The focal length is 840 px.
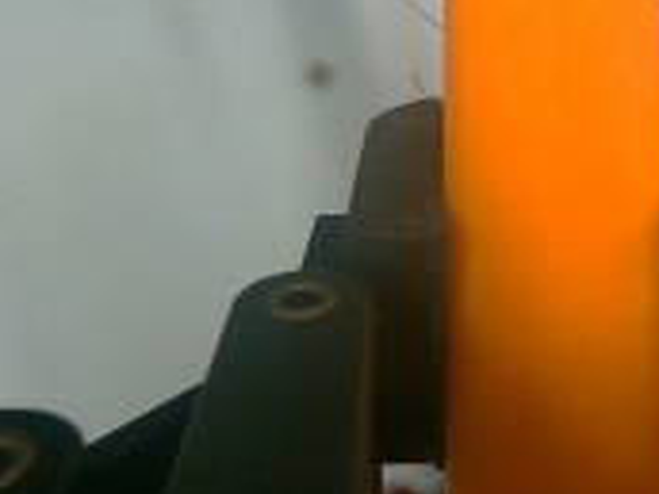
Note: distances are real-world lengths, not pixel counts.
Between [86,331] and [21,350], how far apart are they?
0.015 metres

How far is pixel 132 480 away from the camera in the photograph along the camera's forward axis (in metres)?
0.070

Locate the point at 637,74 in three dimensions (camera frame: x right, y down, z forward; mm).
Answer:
(25, -14, 65)

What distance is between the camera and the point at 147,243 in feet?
0.671

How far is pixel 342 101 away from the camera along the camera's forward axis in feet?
0.667

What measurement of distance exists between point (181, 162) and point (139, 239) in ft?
0.067

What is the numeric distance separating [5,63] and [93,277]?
61 millimetres

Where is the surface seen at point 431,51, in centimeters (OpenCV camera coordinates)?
(2.5, -4.8, 20.2)

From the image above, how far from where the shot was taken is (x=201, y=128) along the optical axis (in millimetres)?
208

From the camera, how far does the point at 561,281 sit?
0.065 meters

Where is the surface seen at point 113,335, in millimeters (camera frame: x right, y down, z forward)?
(-48, 19, 201)

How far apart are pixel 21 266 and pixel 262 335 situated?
15.3cm

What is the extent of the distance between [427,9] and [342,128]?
3.7cm

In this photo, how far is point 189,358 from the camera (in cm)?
19.7

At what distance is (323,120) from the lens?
0.203 m

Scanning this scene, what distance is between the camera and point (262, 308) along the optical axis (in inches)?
2.90

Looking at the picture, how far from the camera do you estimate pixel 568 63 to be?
2.57 inches
